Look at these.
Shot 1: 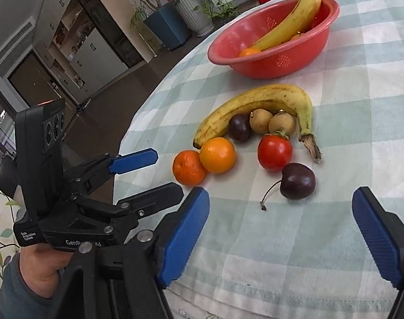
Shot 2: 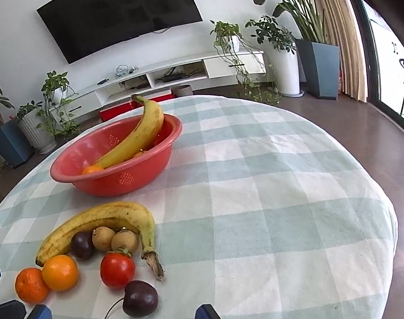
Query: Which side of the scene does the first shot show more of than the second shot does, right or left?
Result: left
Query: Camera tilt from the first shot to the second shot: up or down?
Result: up
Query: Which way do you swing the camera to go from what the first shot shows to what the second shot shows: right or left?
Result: right
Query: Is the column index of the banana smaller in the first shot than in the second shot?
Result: no
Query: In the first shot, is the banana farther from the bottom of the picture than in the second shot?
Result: yes
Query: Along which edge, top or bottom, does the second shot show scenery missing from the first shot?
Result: top
